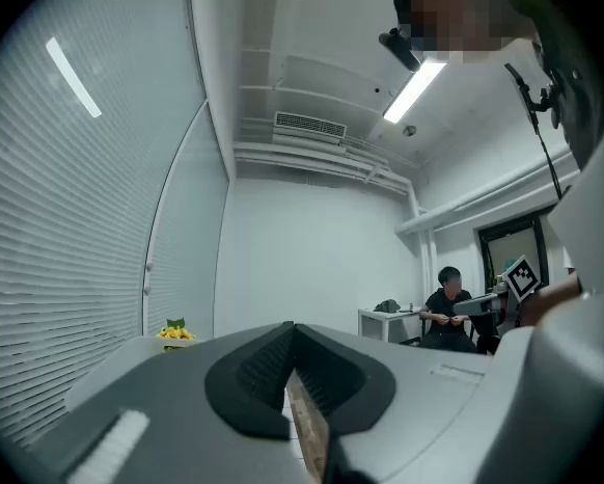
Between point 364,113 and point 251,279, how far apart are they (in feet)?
9.564

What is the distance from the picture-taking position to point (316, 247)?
2242 mm

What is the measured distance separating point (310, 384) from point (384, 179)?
123.50 inches

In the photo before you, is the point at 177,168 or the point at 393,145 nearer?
the point at 177,168

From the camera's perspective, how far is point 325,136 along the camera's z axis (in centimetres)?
191.5

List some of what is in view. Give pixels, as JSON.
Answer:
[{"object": "person", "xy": [448, 310]}]

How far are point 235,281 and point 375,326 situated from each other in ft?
7.017

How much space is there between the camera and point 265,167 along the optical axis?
8.047 feet

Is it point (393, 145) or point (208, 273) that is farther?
point (393, 145)

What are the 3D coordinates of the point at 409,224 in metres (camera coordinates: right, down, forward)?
(1.945, -0.321, 2.552)

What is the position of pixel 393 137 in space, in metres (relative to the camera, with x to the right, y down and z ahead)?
(1.665, -1.882, 2.336)

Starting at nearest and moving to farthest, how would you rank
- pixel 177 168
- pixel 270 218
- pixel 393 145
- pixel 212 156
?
pixel 177 168, pixel 212 156, pixel 270 218, pixel 393 145

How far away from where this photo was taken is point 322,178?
8.892ft

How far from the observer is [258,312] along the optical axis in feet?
5.725

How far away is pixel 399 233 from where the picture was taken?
285.7 cm

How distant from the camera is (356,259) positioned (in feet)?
7.852

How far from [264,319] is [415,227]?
291.4 centimetres

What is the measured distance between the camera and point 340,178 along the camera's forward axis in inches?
112.31
